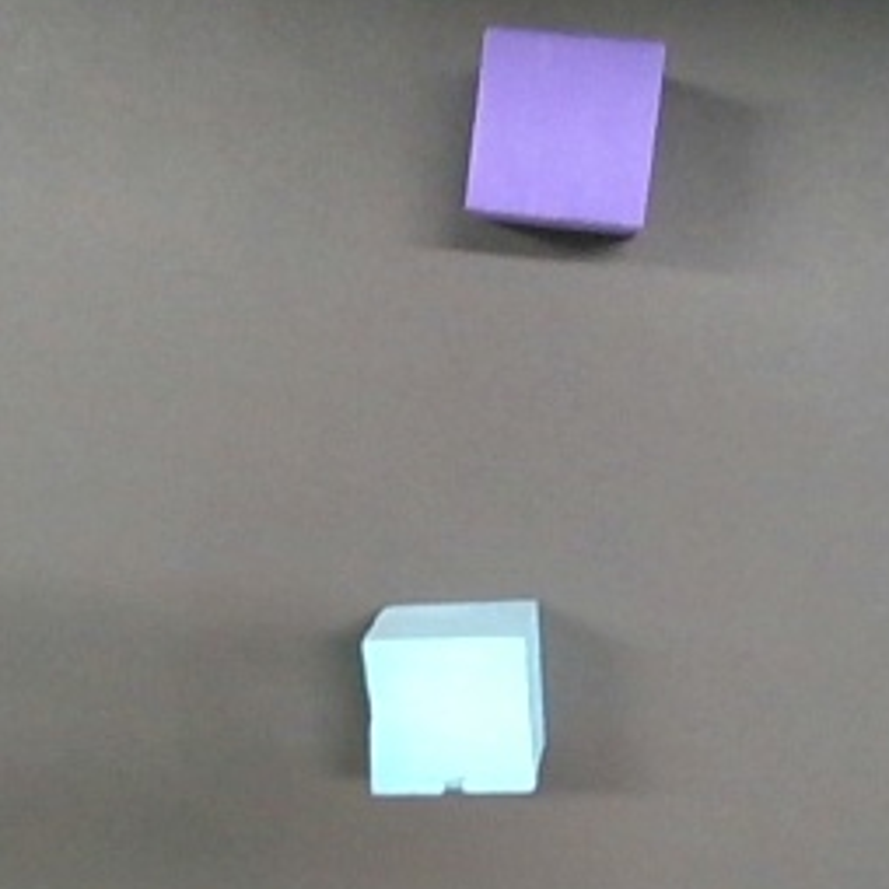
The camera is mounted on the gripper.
**In this image, is the purple block at pixel (568, 99) narrower than 2.5 cm?**
No.

**What is the distance between the camera and the purple block at pixel (568, 99)?**
45.7 cm, roughly.

**What is the Euclidean distance between the purple block at pixel (568, 99) and the blue block at pixel (453, 673)?**
The distance is about 20.2 cm.

